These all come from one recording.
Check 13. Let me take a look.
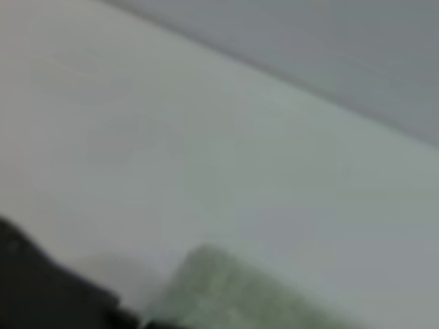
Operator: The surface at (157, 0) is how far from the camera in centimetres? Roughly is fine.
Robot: Approximately 50 centimeters.
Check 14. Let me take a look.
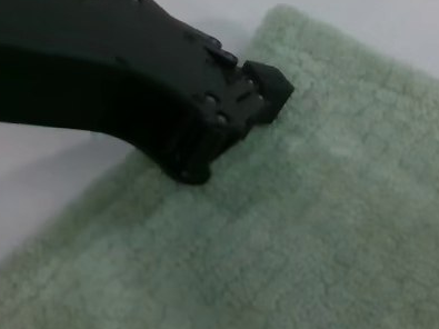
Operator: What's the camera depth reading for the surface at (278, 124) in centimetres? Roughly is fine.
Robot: 27 centimeters, roughly.
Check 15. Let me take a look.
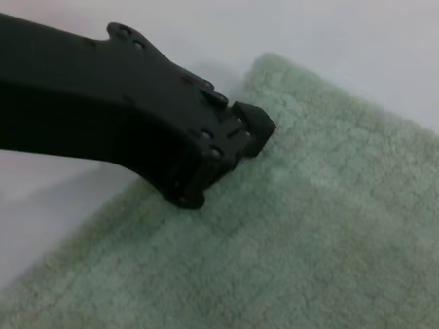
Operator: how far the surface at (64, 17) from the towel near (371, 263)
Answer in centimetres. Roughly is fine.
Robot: It's about 23 centimeters.
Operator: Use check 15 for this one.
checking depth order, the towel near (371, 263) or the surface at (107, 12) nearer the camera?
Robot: The towel near (371, 263).
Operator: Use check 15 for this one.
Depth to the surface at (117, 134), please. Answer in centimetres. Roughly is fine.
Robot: About 20 centimeters.
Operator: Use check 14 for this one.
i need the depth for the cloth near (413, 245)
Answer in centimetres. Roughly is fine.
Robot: 23 centimeters or so.
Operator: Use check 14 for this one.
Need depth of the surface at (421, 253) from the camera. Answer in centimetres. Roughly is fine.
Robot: Close to 23 centimeters.
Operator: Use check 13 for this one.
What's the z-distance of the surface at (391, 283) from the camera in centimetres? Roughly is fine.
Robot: Looks like 35 centimeters.
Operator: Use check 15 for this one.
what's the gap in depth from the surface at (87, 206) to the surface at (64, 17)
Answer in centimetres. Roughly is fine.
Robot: Approximately 9 centimeters.
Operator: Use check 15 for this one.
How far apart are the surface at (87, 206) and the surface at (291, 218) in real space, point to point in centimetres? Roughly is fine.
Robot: Just about 9 centimeters.
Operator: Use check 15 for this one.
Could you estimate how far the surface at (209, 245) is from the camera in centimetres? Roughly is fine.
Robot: It's roughly 24 centimeters from the lens.
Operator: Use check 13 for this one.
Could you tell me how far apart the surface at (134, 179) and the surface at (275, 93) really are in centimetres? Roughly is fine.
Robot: It comes to 9 centimeters.
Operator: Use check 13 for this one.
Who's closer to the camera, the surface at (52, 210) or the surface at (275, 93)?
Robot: Going with the surface at (52, 210).
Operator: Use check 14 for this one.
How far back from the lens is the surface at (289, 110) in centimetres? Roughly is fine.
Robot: It's roughly 27 centimeters from the lens.
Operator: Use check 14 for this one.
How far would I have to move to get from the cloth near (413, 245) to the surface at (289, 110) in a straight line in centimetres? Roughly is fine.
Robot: Looks like 8 centimeters.
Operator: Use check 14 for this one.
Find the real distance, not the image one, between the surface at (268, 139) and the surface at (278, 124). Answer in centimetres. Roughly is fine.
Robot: 1 centimeter or so.
